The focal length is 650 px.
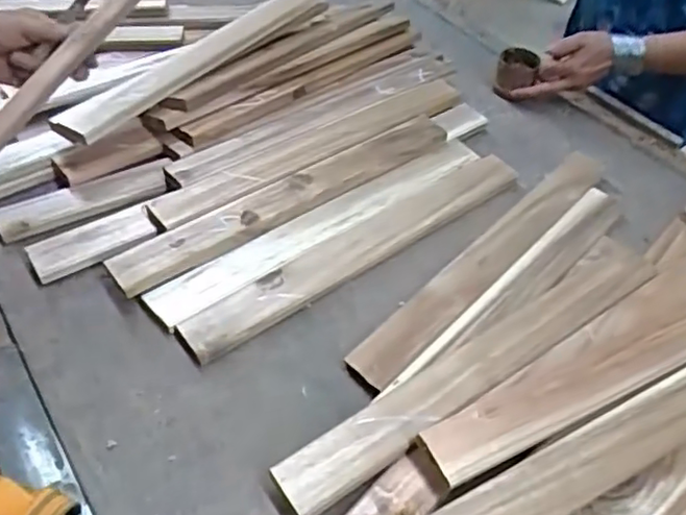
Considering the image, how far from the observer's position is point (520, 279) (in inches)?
27.86

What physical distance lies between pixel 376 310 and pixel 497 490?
0.223 m

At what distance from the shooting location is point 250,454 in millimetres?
556

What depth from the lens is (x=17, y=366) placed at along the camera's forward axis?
1.995ft

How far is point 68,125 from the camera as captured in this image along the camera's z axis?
73.2cm

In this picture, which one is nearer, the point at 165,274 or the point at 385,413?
the point at 385,413

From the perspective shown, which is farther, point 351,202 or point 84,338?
point 351,202

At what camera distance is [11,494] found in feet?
1.234

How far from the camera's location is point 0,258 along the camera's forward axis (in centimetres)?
69.1

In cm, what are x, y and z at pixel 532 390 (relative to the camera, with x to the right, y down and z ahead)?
(16.9, 11.9, 57.7)

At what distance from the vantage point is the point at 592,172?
33.32 inches

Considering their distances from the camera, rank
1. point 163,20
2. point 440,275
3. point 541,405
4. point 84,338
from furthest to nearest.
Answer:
1. point 163,20
2. point 440,275
3. point 84,338
4. point 541,405

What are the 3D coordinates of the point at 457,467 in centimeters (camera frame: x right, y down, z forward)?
(9.3, 17.0, 52.4)

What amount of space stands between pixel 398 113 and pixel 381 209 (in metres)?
0.172

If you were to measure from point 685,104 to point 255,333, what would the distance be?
804 millimetres

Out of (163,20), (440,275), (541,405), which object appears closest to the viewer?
(541,405)

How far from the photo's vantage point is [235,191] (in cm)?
73.6

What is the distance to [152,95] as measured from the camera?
77.7 cm

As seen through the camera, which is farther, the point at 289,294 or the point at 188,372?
the point at 289,294

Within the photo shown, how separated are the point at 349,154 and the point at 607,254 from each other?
325mm

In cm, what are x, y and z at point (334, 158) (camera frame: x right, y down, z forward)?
(-1.1, -12.1, 79.3)

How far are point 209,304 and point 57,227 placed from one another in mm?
202

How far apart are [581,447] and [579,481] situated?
0.030 metres
